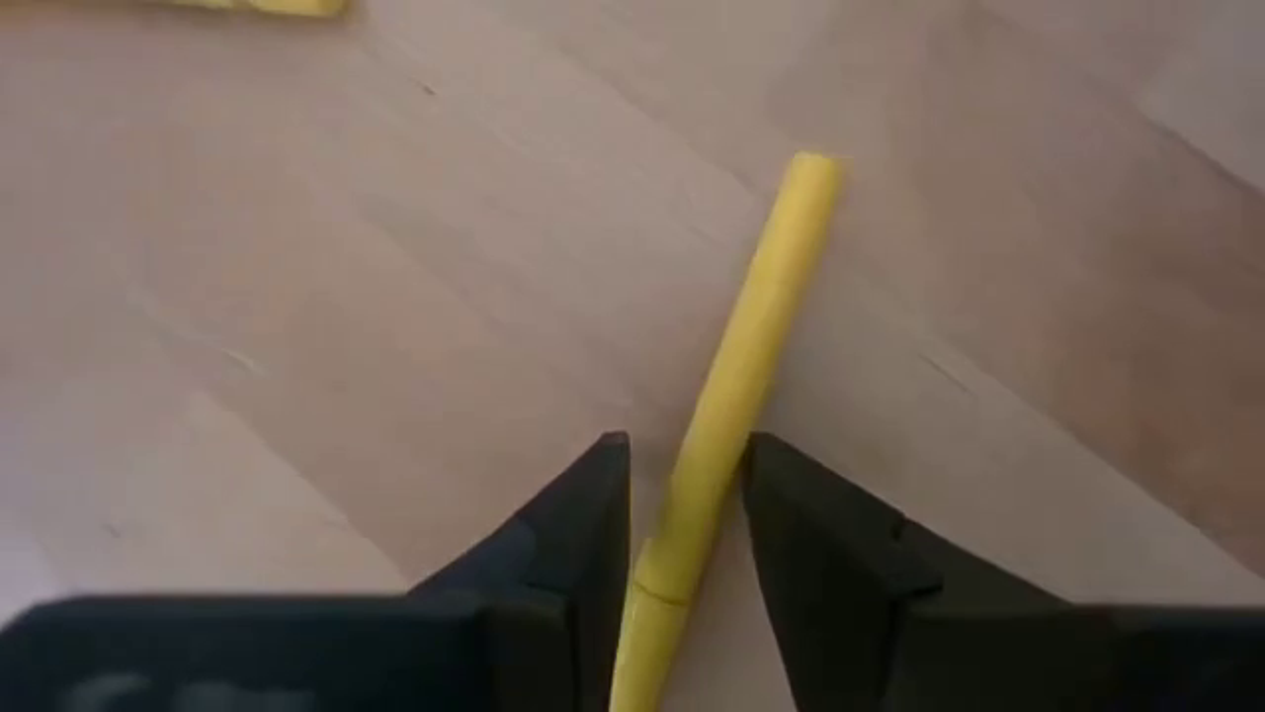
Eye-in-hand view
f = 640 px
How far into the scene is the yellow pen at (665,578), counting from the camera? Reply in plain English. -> 10.3 cm, roughly.
